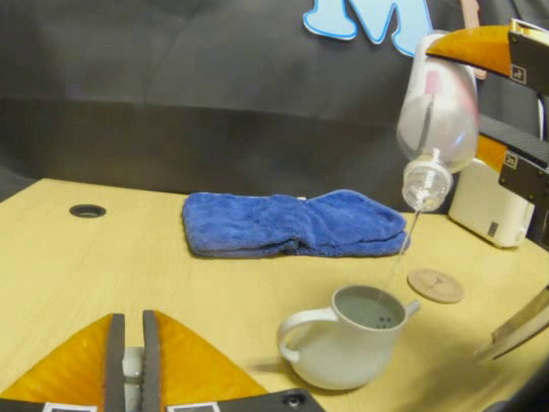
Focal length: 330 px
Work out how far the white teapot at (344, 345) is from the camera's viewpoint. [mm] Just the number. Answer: 206
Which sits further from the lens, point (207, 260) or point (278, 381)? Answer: point (207, 260)
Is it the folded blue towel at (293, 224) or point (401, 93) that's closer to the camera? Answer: folded blue towel at (293, 224)
